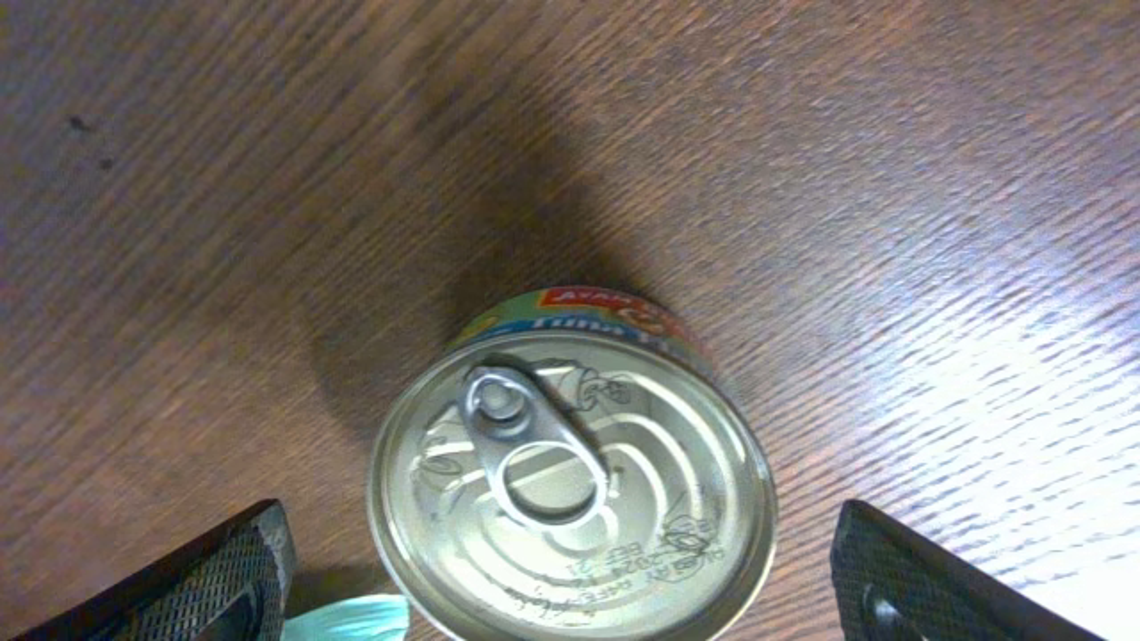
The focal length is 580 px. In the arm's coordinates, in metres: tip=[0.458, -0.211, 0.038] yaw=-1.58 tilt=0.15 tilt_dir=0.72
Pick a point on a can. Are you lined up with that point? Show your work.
Can: at (572, 488)
Spot straight below the gripper: (569, 494)
Error right in the picture ≈ 0.001 m
Error up in the picture ≈ 0.001 m
Picture right, in the arm's axes = (cos(yaw), sin(yaw)) = (cos(-1.58), sin(-1.58)) = (-0.009, -1.000)
Picture up, in the arm's axes = (-sin(yaw), cos(yaw)) = (1.000, -0.009)
Move = error right * picture right + error up * picture up = 0.001 * (-0.009, -1.000) + 0.001 * (1.000, -0.009) = (0.001, -0.001) m
New position = tip + move = (0.458, -0.211) + (0.001, -0.001) = (0.459, -0.212) m
Distance to move = sqrt(0.001^2 + (-0.001)^2) = 0.001 m
Lined up (within 0.02 m)? 0.001 < 0.02, so yes
